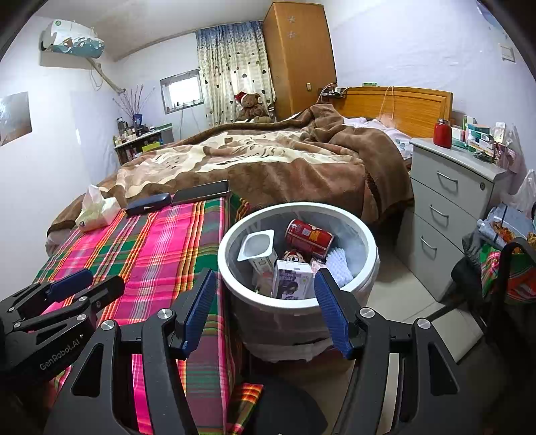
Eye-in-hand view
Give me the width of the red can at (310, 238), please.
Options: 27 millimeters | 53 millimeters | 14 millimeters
53 millimeters
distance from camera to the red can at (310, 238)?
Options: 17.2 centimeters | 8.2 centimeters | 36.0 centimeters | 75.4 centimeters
36.0 centimeters
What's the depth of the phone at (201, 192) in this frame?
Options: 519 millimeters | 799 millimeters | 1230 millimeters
519 millimeters
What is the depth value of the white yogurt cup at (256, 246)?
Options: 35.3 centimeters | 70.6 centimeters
35.3 centimeters
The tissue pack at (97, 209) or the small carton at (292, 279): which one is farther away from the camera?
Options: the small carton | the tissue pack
the tissue pack
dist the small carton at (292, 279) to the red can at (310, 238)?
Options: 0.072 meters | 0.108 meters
0.108 meters
